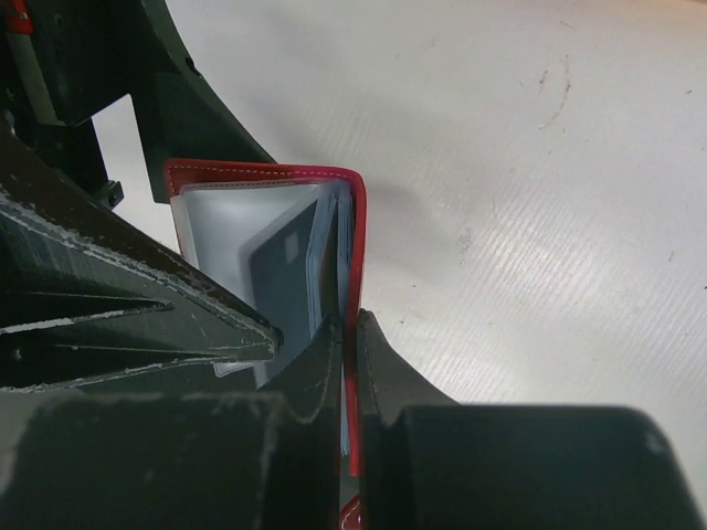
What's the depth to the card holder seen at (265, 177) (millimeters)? About 189 millimeters
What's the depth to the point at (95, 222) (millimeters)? About 110 millimeters
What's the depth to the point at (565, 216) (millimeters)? About 290 millimeters
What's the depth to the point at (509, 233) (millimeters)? About 300 millimeters
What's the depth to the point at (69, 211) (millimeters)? About 105 millimeters
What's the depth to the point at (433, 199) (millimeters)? About 308 millimeters
